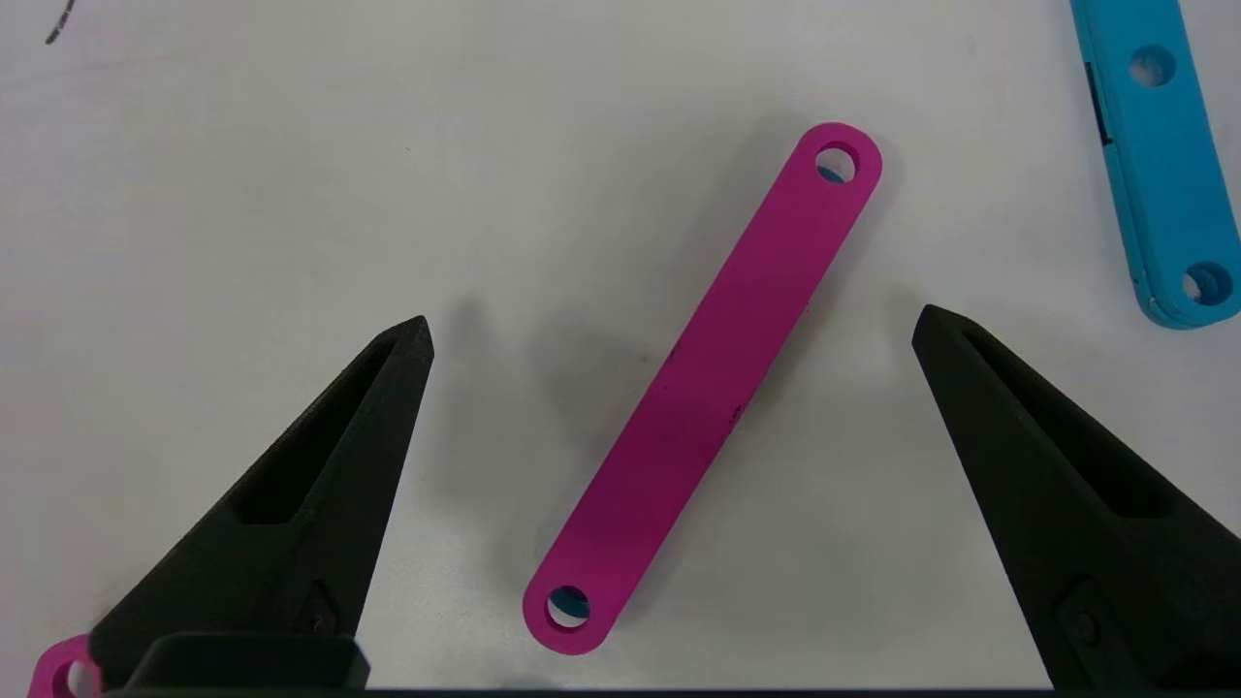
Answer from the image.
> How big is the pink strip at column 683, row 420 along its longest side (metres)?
0.128
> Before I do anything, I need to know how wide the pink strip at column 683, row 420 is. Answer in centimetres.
1.9
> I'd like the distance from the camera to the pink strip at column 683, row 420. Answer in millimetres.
131
